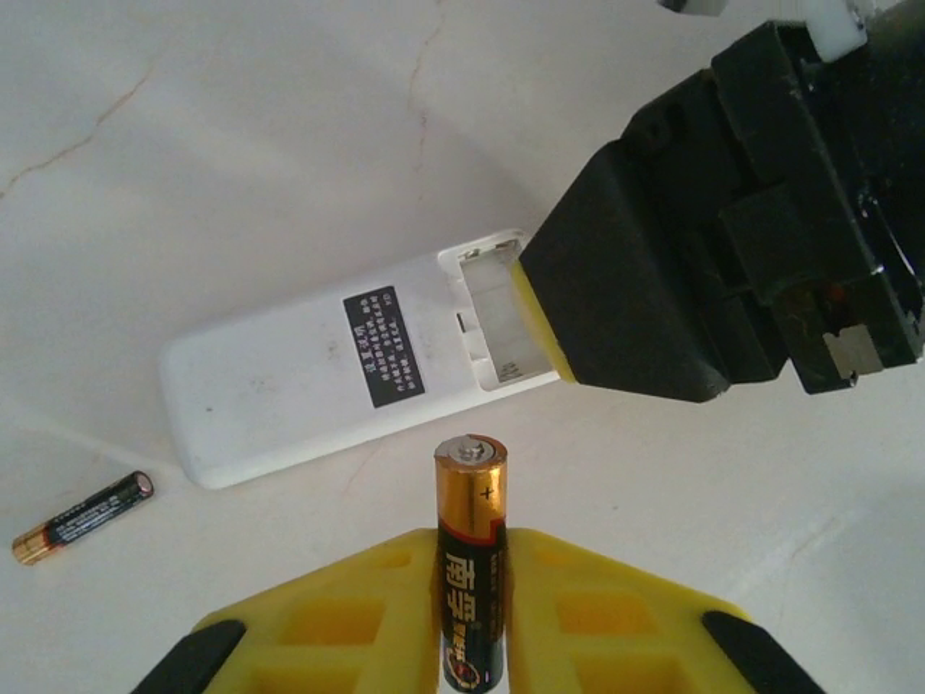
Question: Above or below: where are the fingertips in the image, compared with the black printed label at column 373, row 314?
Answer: The fingertips appear below the black printed label at column 373, row 314 in the image.

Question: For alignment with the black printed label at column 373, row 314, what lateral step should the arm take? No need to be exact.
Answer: Probably 31 millimeters to the left.

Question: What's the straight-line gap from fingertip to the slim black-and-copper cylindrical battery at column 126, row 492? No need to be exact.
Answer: Around 143 millimeters to the slim black-and-copper cylindrical battery at column 126, row 492.

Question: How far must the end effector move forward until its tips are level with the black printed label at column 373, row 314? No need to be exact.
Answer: Around 102 millimeters forward.

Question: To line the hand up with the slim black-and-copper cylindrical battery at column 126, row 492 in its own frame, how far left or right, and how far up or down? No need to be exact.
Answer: To center the slim black-and-copper cylindrical battery at column 126, row 492 on the tool axis, the gripper moves 111 millimeters to the left and 50 millimeters down.

